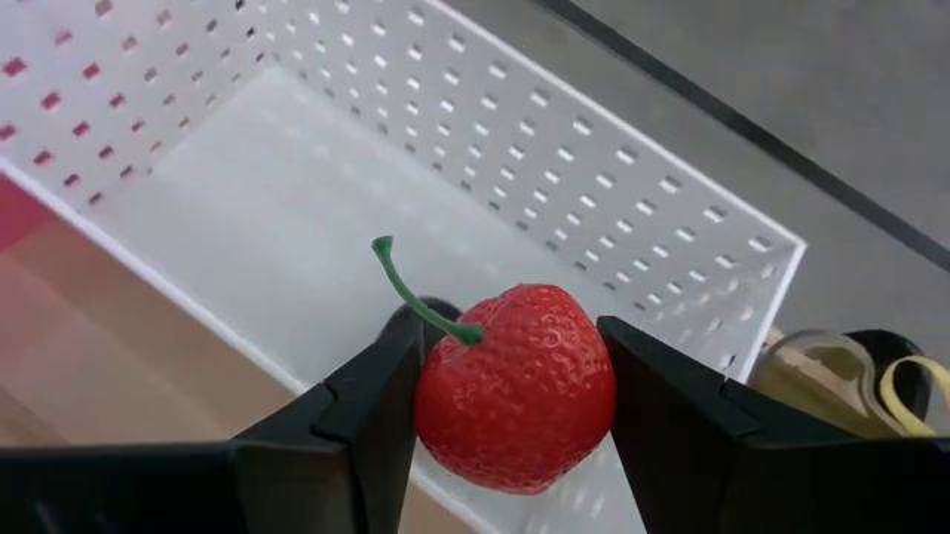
How far forward along the gripper's pointing direction does the white perforated basket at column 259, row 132 sit relative to the gripper's fingertips, in cm? A rough figure will do. Write numbers in words.
Nineteen centimetres.

What planar move lines the claw up with the white perforated basket, no forward motion, in cm? A rough figure will do. Write numbers in words.
Fourteen centimetres to the left and three centimetres up.

In this picture, how far from the camera is the red toy strawberry, in cm? A rough figure will do. Write numbers in words.
Nine centimetres.

